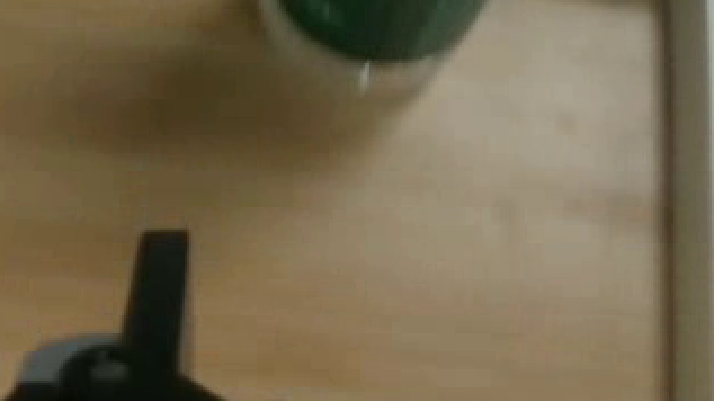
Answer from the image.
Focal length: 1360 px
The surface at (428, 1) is 7.7cm above the table.
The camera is 36.6cm above the table.
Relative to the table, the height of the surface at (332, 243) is 0.0cm.
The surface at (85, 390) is 23.5cm above the table.
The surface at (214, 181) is 0.0cm above the table.
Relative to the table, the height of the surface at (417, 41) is 5.0cm.
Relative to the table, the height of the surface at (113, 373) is 23.4cm.
